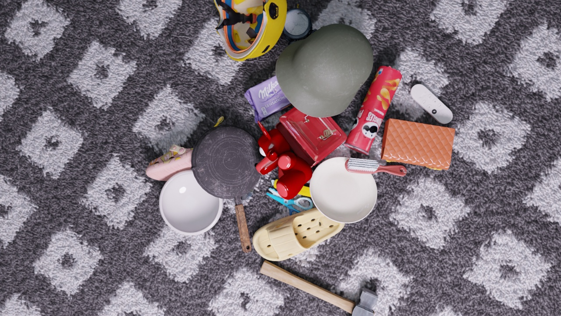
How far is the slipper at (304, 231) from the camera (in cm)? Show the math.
Edge pixels: (262, 257), (343, 223)
True size across the view: about 23.5 cm
Size in pixels = sqrt((343 - 262)^2 + (257 - 223)^2) = 88 px
Focal length: about 400 px
Depth = focal length * true size / size in pixels = 400 * 23.5 / 88 = 106.8 cm
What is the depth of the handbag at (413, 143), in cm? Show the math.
Edge pixels: (382, 139), (452, 149)
True size across the view: about 18.8 cm
Size in pixels = sqrt((452 - 382)^2 + (149 - 139)^2) = 71 px
Depth = focal length * true size / size in pixels = 400 * 18.8 / 71 = 105.9 cm
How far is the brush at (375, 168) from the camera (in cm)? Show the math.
Edge pixels: (344, 164), (406, 170)
True size across the view: about 16.6 cm
Size in pixels = sqrt((406 - 344)^2 + (170 - 164)^2) = 62 px
Depth = focal length * true size / size in pixels = 400 * 16.6 / 62 = 107.1 cm
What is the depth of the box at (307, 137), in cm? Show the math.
Edge pixels: (291, 108), (329, 154)
True size across the view: about 16.0 cm
Size in pixels = sqrt((329 - 291)^2 + (154 - 108)^2) = 60 px
Depth = focal length * true size / size in pixels = 400 * 16.0 / 60 = 106.7 cm
